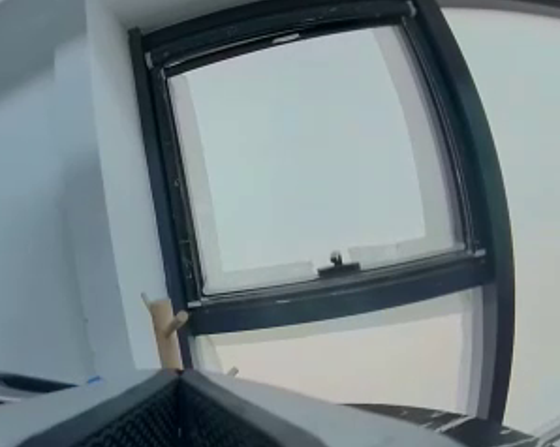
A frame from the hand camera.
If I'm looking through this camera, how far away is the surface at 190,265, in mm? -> around 728 mm
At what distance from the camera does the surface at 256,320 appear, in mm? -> around 753 mm
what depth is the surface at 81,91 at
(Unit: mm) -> around 441 mm
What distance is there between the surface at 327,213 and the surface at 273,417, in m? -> around 0.798 m
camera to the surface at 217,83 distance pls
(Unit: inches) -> around 32.5 in
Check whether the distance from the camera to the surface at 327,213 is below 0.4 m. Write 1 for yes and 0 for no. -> 0
